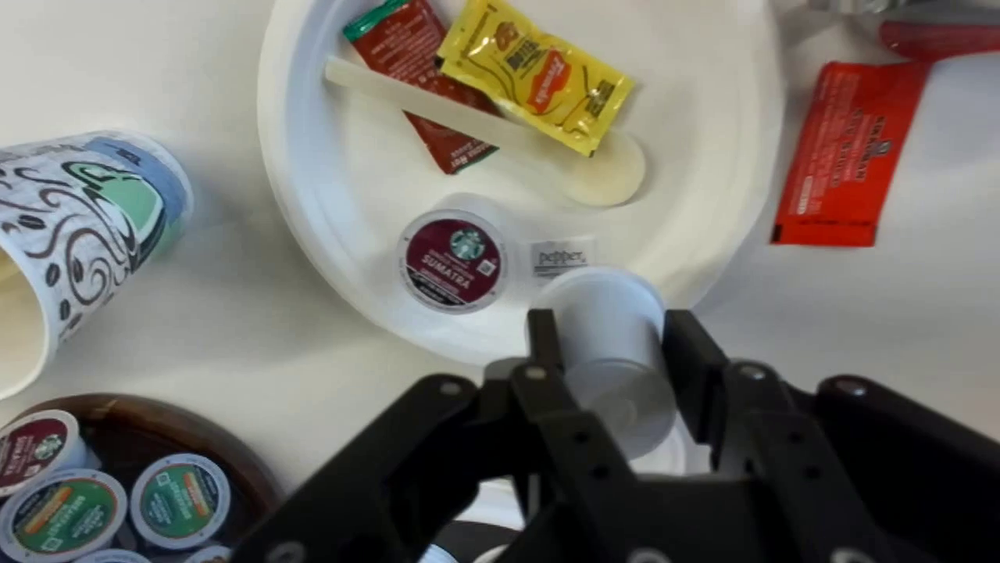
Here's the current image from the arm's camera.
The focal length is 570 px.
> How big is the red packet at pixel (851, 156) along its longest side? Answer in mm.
Around 83 millimetres, longest side.
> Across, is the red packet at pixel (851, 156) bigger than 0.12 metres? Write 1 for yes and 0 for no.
0
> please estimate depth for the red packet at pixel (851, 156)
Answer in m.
I'd estimate 0.262 metres.
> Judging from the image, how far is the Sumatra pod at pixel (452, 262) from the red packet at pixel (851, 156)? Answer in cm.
18.8 centimetres or so.
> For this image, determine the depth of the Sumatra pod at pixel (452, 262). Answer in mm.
246 millimetres or so.
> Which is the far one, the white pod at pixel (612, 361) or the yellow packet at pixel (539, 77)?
The yellow packet is farther.
